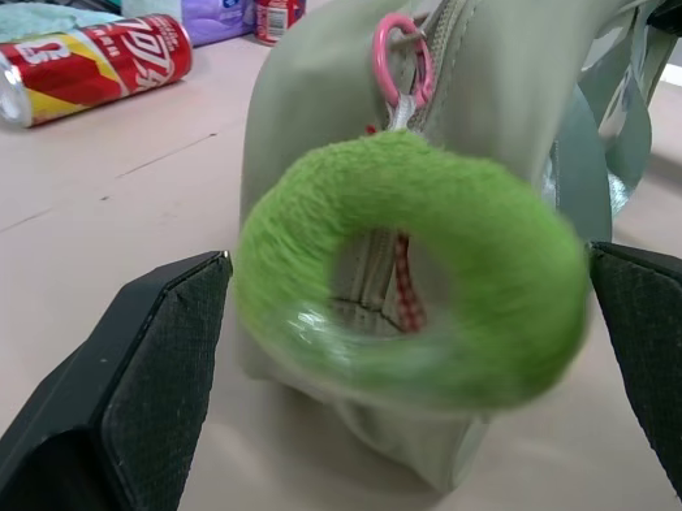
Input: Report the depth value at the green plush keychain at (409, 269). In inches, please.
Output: The camera is 4.8in from the green plush keychain at (409, 269).
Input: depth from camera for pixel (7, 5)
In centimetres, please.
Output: The camera is 44.5cm from pixel (7, 5).
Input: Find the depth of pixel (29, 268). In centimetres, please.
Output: 25.8cm or so.
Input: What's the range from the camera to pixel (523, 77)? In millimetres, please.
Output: Close to 117mm.
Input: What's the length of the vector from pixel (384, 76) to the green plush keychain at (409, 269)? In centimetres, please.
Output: I'd say 4.7cm.
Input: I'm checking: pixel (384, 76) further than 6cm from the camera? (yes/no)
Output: yes
